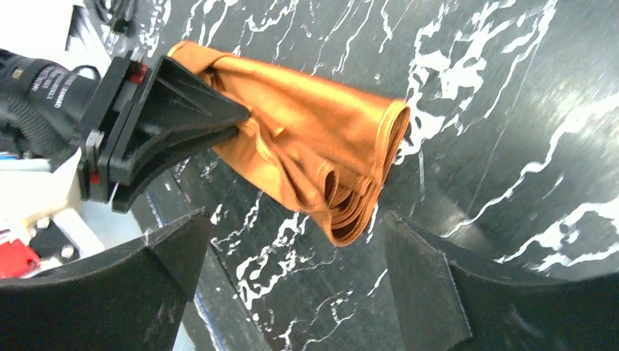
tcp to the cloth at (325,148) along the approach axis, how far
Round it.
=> 0.08 meters.
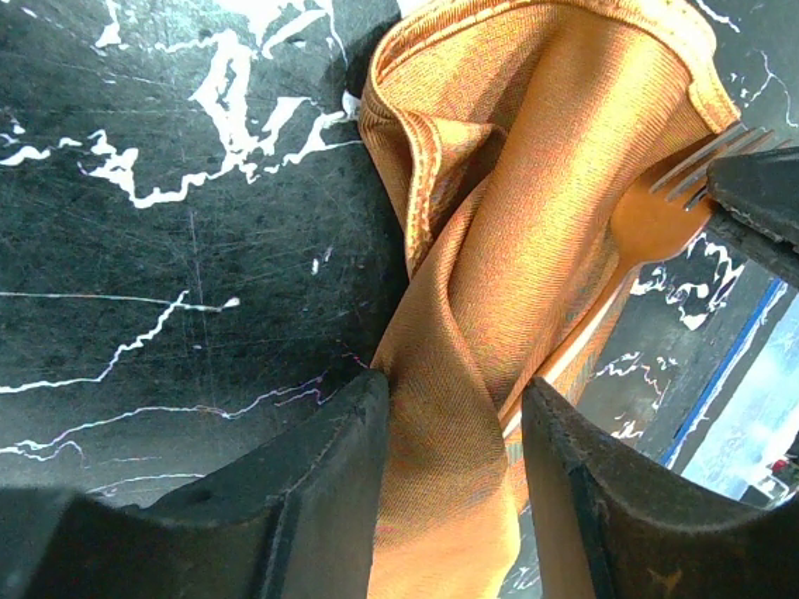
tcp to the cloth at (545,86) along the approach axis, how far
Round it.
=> 0.02 meters.
